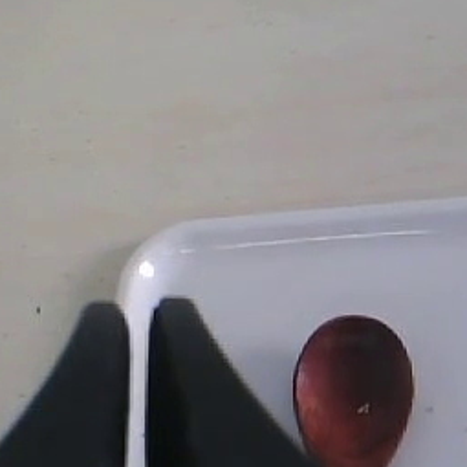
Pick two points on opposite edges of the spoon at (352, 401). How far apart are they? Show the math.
Physical span ≈ 4.0 cm
Edges: (296, 373), (405, 428)
Apparent span = √((405 − 296)² + (428 − 373)²) = 122 px
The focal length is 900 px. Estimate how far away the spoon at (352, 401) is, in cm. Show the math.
Distance = focal length × physical span ÷ apparent span = 900 × 4.0 ÷ 122 = 29.5 cm
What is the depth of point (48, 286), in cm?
40.5
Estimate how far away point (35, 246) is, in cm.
42.4
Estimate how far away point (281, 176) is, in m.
0.41
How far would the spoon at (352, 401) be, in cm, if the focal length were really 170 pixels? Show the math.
Distance = focal length × physical span ÷ apparent span = 170 × 4.0 ÷ 122 = 5.6 cm
